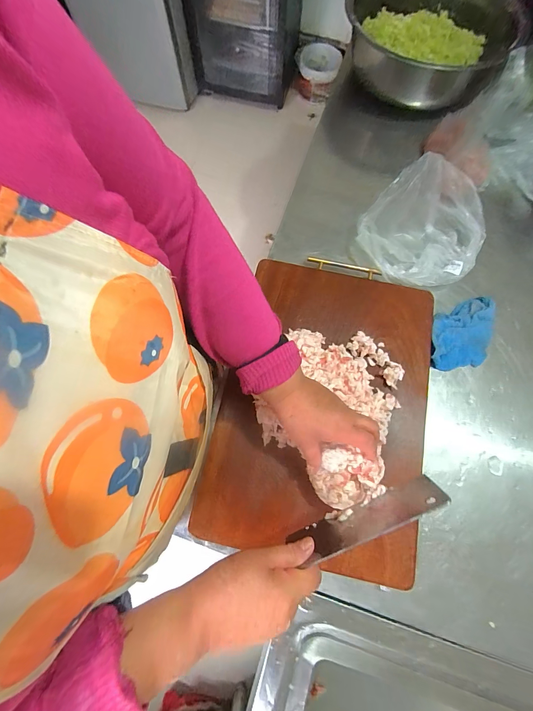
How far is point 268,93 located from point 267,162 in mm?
353

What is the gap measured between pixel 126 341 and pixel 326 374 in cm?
36.9

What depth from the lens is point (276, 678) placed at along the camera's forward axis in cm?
44.2

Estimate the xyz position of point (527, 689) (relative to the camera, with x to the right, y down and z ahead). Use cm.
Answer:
(35.6, 45.5, 43.2)

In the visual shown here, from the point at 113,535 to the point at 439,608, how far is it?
1.641 feet

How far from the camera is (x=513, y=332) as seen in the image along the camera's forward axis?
0.573 metres

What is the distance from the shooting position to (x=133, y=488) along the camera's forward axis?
20.0cm

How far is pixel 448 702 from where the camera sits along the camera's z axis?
0.432 meters

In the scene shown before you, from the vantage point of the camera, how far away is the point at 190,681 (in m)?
1.045

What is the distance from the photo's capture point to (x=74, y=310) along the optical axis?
0.517 ft

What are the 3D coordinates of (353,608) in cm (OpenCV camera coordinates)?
(12.8, 37.0, 46.3)

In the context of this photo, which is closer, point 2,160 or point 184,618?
point 2,160

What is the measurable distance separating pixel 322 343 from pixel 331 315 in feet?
0.214

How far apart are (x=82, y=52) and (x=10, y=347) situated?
172 mm

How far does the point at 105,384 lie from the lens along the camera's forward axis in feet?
0.566

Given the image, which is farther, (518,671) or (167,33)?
(167,33)

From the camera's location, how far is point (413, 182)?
58.9 cm

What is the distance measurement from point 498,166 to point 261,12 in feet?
5.299

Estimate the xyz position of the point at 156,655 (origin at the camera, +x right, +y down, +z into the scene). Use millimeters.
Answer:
(-89, 245, 258)

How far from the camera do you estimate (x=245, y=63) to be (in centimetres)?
180.3

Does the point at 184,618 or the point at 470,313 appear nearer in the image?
the point at 184,618

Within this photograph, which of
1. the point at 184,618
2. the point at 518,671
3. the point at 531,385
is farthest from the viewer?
the point at 531,385

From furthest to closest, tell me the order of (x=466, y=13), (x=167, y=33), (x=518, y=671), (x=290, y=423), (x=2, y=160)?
(x=167, y=33) > (x=466, y=13) > (x=518, y=671) > (x=290, y=423) > (x=2, y=160)
